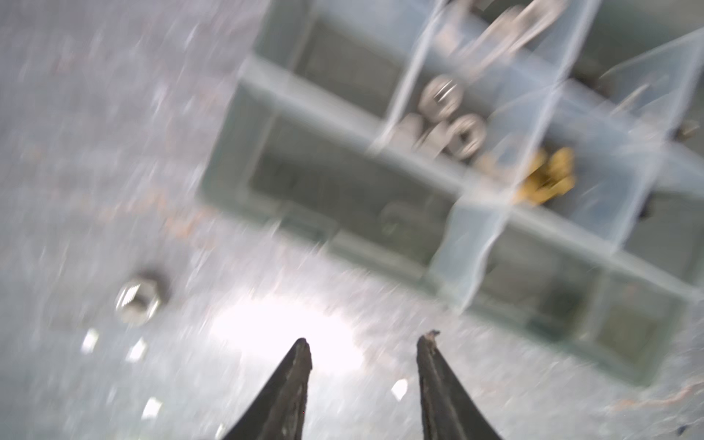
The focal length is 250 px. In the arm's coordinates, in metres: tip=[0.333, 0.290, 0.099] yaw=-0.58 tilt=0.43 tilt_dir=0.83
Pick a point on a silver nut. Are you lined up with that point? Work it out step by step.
Silver nut: at (138, 298)
Going straight down, the gripper lands at: (348, 278)
Gap right in the picture ≈ -0.141 m
Gap up in the picture ≈ -0.007 m
Picture right, in the arm's axes = (cos(yaw), sin(yaw)) = (cos(-0.58), sin(-0.58)) = (0.836, -0.548)
Picture up, in the arm's axes = (-sin(yaw), cos(yaw)) = (0.548, 0.836)
Move = gap right × picture right + gap up × picture up = -0.141 × (0.836, -0.548) + (-0.007) × (0.548, 0.836) = (-0.122, 0.071) m
Target = tip + move = (0.333, 0.290) + (-0.122, 0.071) = (0.211, 0.361) m
Distance to move = √((-0.122)² + 0.071²) = 0.141 m
Lined up (within 0.02 m)? 0.141 ≥ 0.02, so no
